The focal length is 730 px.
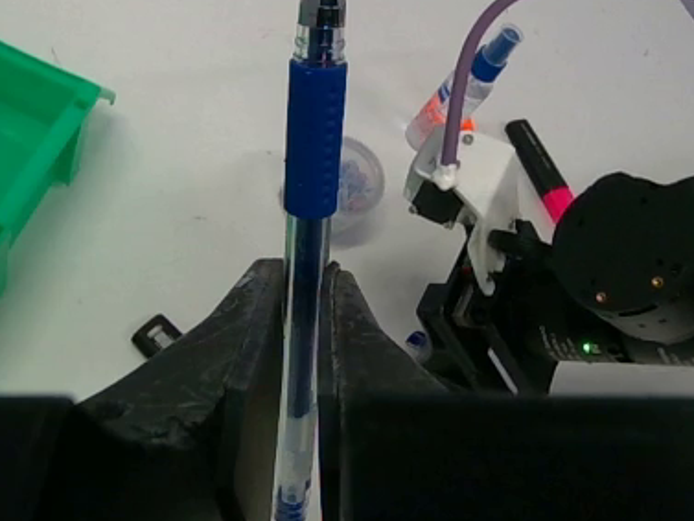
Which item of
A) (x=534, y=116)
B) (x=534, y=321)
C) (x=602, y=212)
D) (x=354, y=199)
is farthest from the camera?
(x=534, y=116)

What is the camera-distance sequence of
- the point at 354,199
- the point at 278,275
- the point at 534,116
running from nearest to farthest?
the point at 278,275 < the point at 354,199 < the point at 534,116

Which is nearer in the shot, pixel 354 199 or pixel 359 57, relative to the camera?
pixel 354 199

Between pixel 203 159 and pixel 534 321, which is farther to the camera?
pixel 203 159

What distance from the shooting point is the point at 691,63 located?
0.791 metres

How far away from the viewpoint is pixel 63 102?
0.432 m

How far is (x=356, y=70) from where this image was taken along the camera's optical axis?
1.914ft

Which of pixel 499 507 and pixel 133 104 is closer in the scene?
pixel 499 507

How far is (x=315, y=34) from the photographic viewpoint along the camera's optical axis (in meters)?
0.121

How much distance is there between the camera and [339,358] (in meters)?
0.095

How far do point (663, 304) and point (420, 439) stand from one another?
264 mm

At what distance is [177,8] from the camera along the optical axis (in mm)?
537

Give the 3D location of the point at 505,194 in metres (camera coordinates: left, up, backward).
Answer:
(-0.079, 0.034, -0.363)

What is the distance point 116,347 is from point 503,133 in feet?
1.221

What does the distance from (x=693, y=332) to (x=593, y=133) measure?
40.4 centimetres

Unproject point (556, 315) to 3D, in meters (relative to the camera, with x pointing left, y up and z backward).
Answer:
(-0.105, -0.027, -0.366)

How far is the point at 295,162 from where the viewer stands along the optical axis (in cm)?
13.2

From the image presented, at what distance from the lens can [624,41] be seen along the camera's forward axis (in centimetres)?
75.7

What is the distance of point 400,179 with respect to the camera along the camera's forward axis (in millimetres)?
553

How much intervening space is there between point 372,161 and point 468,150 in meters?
0.130

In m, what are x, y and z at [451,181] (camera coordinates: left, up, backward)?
(-0.050, 0.038, -0.343)

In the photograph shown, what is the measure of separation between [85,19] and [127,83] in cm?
6.1

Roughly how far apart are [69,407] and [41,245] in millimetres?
421
